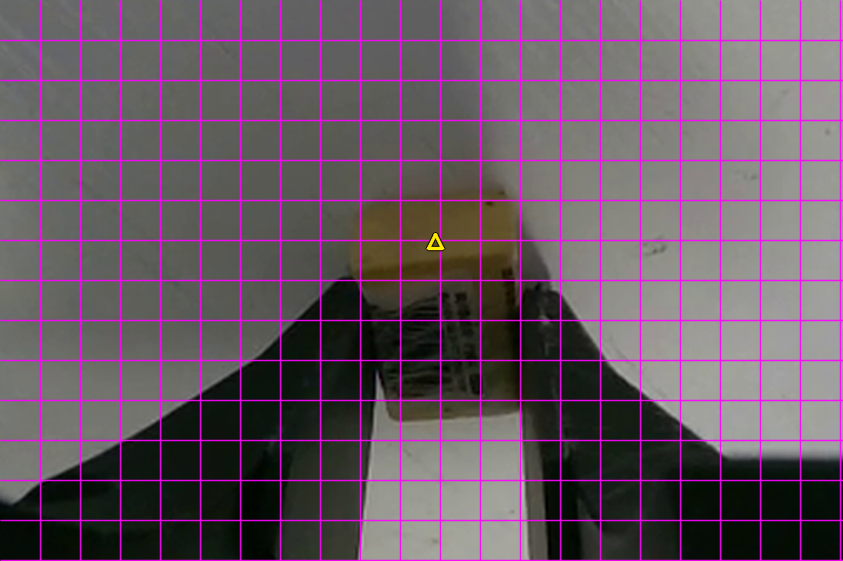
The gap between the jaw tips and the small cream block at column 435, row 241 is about 2.0 cm.
